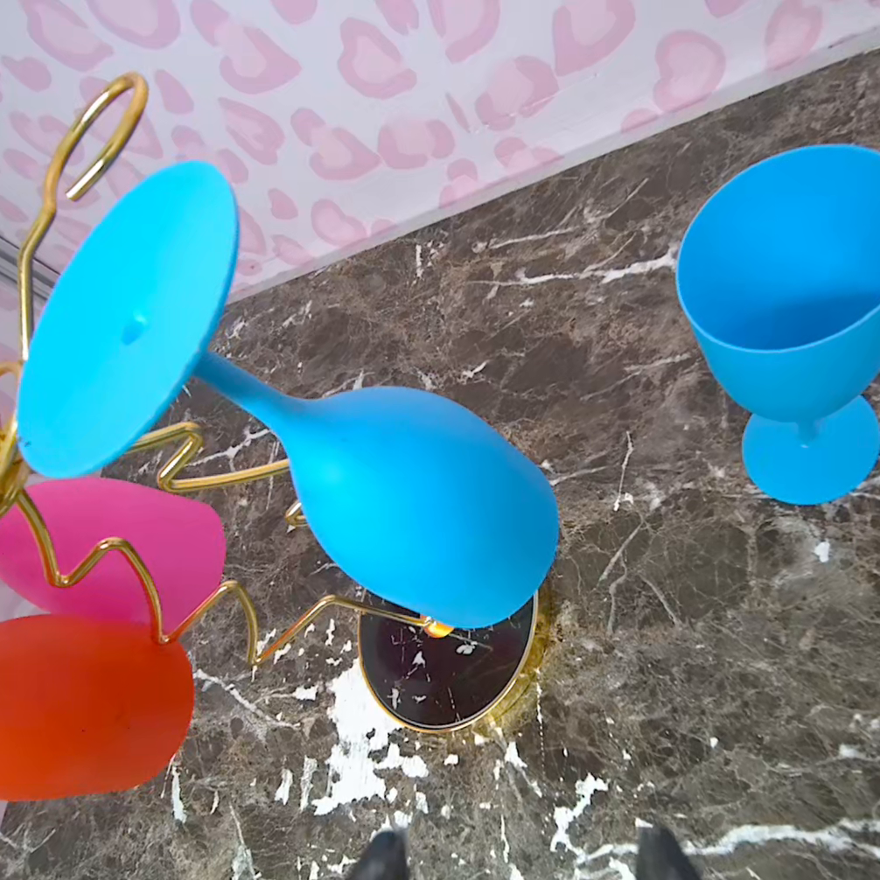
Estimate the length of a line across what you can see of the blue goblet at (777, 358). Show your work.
Actual size ≈ 17.9 cm
Opposite edges: (753, 481), (821, 146)
Size in the image = √((821 - 753)² + (481 - 146)²) = 342 px
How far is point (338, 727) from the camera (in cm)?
46.0
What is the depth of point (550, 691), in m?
0.388
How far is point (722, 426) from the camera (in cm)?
38.5
